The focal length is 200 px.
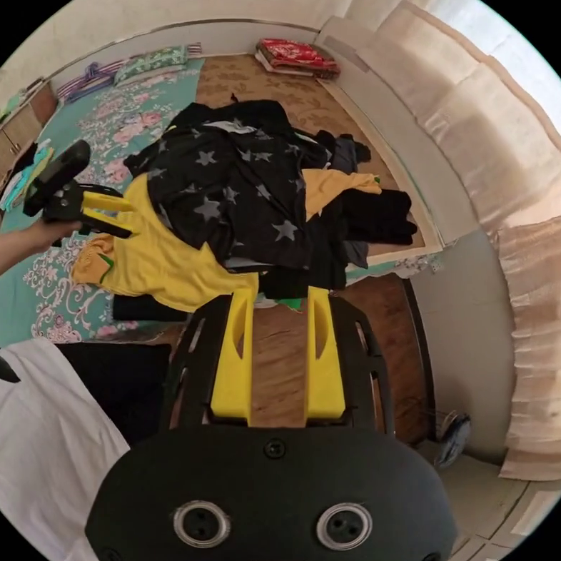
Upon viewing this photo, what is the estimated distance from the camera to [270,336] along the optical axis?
49.69 inches

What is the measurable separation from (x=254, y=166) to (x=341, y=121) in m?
0.870

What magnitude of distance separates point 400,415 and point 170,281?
2.031 meters

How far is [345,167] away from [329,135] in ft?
0.796

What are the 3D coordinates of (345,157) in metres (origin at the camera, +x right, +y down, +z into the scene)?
(0.339, -0.634, 0.895)

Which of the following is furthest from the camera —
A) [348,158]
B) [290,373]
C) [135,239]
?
[290,373]

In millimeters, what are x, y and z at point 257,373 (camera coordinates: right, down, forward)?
(-146, 590, 1180)

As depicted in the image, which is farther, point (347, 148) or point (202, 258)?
point (347, 148)

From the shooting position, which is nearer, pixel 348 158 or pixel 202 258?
pixel 202 258

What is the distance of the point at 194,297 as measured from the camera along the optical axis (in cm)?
58.3

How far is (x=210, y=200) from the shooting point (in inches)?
24.45

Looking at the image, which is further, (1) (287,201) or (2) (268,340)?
(2) (268,340)

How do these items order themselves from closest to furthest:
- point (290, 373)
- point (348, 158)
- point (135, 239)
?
point (135, 239)
point (348, 158)
point (290, 373)

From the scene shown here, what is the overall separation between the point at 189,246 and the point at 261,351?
0.866 metres

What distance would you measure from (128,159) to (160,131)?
244mm

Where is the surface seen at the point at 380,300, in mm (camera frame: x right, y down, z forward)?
(835, 155, 1555)

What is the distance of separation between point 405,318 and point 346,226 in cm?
131.5

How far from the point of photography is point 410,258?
0.889 m

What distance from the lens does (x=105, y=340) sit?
53.3 cm

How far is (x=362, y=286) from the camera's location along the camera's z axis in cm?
153.9

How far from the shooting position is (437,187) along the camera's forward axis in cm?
88.6

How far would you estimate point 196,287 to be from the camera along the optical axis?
0.589 metres

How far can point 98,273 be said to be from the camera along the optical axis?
1.718 ft
